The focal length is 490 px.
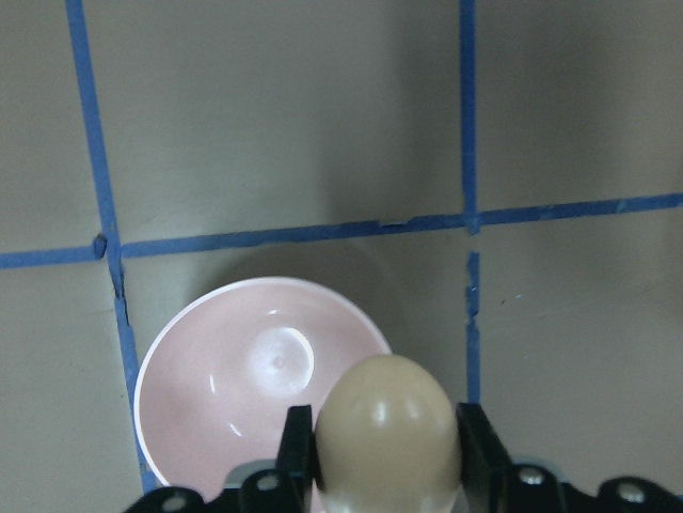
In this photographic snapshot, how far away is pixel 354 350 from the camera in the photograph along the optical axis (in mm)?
309

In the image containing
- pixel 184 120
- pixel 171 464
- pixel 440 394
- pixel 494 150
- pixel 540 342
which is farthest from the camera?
pixel 540 342

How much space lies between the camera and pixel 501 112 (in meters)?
0.327

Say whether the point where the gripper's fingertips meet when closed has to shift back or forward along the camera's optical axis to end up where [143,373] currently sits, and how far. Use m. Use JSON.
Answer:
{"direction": "forward", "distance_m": 0.116}

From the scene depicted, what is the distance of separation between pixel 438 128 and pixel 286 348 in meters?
0.175

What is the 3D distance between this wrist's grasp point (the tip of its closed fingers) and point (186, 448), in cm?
17.8

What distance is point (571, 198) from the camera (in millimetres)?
342

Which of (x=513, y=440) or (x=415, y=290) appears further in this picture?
(x=513, y=440)

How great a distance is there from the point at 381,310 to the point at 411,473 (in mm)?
202

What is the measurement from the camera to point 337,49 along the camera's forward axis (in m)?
0.310

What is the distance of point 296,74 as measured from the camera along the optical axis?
311 millimetres

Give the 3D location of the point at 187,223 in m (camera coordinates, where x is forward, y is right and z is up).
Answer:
(0.320, -0.103, 0.020)

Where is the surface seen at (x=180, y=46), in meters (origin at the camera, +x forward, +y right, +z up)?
(0.303, -0.102, 0.128)

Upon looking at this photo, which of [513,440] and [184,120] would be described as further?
[513,440]

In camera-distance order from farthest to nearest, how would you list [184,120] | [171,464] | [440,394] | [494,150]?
1. [494,150]
2. [184,120]
3. [171,464]
4. [440,394]

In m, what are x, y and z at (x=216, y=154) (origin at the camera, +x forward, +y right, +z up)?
(0.315, -0.083, 0.064)

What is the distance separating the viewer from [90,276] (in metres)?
0.320

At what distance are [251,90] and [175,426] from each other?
0.210 metres

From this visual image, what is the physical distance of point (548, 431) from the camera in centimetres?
36.8

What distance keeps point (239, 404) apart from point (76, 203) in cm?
16.5

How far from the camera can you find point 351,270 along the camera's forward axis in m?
0.335

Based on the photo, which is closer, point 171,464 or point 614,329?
point 171,464

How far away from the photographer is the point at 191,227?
32.1 centimetres

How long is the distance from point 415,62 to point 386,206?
3.68 inches

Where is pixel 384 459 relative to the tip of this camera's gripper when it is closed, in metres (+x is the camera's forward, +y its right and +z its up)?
(-0.020, -0.001, 0.000)

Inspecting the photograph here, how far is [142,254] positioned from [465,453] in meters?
0.251

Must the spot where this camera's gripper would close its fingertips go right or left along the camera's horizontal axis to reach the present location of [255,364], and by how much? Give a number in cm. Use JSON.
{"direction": "left", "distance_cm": 7.1}
